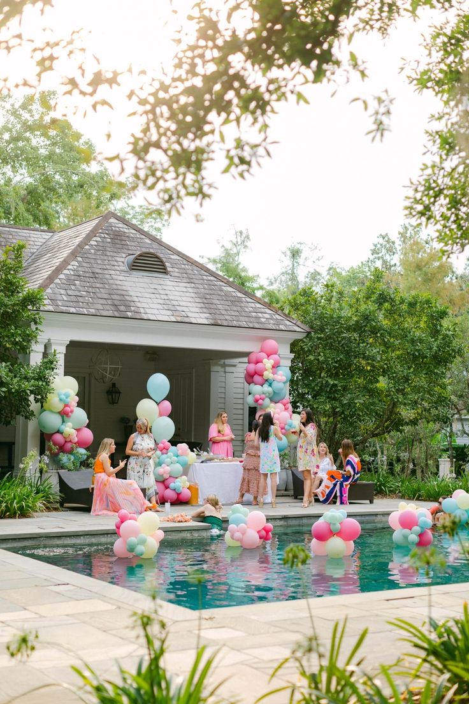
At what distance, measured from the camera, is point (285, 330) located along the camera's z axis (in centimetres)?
1873

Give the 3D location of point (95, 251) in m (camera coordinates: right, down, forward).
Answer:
(-2.99, -2.17, 18.25)

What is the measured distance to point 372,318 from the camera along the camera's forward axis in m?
19.8

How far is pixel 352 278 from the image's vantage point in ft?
169

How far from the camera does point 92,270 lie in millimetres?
17578

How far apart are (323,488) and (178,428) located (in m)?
6.54

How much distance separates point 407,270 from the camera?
40.7m

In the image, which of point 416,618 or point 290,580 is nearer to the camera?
point 416,618

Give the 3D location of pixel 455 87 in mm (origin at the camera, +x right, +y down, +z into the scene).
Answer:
(1961, -2346, 7504)

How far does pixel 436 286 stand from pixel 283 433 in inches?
936

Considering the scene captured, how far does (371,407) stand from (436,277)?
2189cm

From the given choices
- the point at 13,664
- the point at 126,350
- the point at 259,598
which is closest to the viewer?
the point at 13,664

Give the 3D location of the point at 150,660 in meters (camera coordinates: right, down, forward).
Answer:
(-0.34, 1.27, 3.47)

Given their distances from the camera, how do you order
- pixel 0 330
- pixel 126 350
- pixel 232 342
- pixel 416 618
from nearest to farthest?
1. pixel 416 618
2. pixel 0 330
3. pixel 232 342
4. pixel 126 350

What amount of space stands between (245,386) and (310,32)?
49.9 ft

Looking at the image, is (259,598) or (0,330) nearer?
(259,598)

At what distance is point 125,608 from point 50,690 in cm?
216

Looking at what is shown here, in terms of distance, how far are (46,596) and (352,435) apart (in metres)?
14.9

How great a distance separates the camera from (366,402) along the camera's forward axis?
19359 mm

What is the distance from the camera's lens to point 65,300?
1622cm

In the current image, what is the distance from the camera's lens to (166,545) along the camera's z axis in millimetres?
11453

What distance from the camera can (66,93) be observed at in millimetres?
5773

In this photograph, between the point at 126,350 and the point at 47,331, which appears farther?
the point at 126,350
